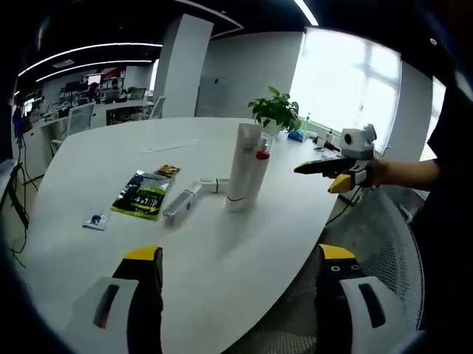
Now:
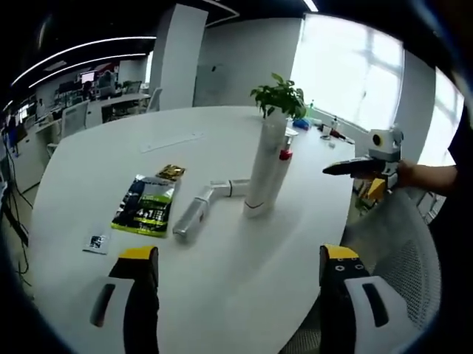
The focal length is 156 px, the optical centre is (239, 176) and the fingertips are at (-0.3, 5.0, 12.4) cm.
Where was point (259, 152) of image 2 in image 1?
[236, 150]
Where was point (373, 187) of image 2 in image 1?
[337, 182]
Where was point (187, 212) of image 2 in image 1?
[176, 200]
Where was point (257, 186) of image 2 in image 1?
[237, 181]
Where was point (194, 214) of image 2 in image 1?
[183, 202]
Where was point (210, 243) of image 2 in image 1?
[194, 227]
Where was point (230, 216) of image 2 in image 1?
[215, 207]
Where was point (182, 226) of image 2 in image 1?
[171, 210]
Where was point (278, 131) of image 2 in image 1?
[253, 133]
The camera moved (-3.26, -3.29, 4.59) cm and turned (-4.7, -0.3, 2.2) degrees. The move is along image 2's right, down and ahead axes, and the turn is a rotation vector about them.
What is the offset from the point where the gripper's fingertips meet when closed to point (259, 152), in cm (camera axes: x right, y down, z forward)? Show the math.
Same point in image 1: (236, 150)
Lens distortion: small
Without the rotation = (236, 150) rotated by (4.7, 0.3, -2.2) degrees = (236, 137)
Parallax in x = 236 - 259 = -23 px
Pixels from centre = 236 - 239 = -3 px
Depth = (focal length · move right - pixels from centre · move ahead) / parallax = (156 · (-3.26) - (-3) · 4.59) / (-23) = (-508.56 - (-13.77)) / (-23) = -494.79 / (-23) = 21.5 cm
Right of the camera = (x - centre x) · depth / focal length = (259 - 239) · 21.5 / 156 = 2.8 cm
Down from the camera = (y - centre y) · depth / focal length = (152 - 176) · 21.5 / 156 = -3.3 cm
Offset = (right, down, depth) - fingertips = (2.8, -3.3, 21.5) - (-0.3, 5.0, 12.4) = (3.1, -8.3, 9.1) cm
Would the fingertips close on that exact spot? no
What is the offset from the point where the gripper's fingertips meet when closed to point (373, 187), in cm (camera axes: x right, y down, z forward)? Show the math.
Same point in image 1: (337, 182)
Lens distortion: too large to triangulate
Estimated depth ≈ 17.4 cm
Right of the camera ≈ 20.7 cm
Down from the camera ≈ 1.7 cm
Offset = (right, down, depth) - fingertips = (20.7, 1.7, 17.4) - (-0.3, 5.0, 12.4) = (21.0, -3.3, 5.0) cm
Would the fingertips close on that exact spot? no
